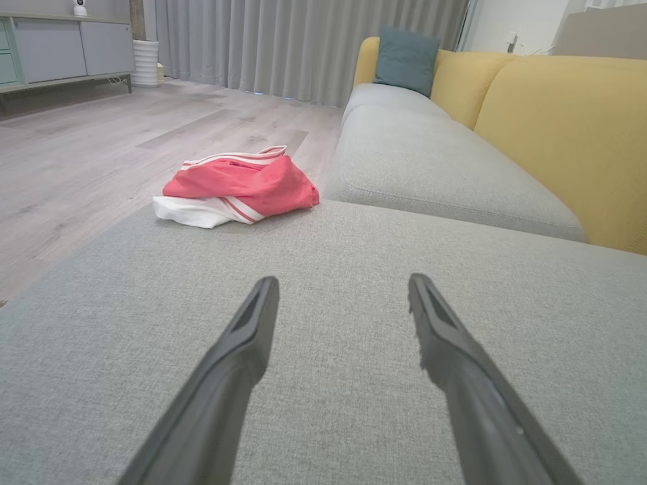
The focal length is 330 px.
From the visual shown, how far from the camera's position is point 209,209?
37.5 centimetres

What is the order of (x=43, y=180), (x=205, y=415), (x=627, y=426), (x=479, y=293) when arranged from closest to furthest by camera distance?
(x=205, y=415) → (x=627, y=426) → (x=479, y=293) → (x=43, y=180)

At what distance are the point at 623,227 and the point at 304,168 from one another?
1.364 m

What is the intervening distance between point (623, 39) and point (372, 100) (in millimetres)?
1008

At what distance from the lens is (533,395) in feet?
0.721

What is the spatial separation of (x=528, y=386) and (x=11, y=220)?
1.325 meters

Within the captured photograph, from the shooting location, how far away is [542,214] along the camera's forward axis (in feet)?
2.144

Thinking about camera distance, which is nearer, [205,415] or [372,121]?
[205,415]

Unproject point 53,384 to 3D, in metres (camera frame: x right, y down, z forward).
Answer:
(-0.168, 0.088, 0.203)

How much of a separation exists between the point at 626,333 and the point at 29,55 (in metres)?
2.639

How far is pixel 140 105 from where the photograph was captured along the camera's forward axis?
2405 mm

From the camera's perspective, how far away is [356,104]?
166.4 centimetres

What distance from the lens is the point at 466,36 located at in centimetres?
292.3

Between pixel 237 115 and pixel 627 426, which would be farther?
pixel 237 115

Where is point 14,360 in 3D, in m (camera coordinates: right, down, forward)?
(-0.206, 0.079, 0.217)

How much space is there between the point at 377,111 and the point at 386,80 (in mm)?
1377

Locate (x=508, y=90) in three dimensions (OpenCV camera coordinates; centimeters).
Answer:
(72.6, -59.8, 126.0)

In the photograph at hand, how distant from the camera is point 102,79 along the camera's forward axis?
9.236ft

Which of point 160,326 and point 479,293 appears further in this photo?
point 479,293

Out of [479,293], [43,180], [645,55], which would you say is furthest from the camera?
[43,180]

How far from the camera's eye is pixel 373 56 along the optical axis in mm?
2572

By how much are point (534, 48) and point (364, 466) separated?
2230 mm

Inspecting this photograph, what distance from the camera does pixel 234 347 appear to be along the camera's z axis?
2.96 inches
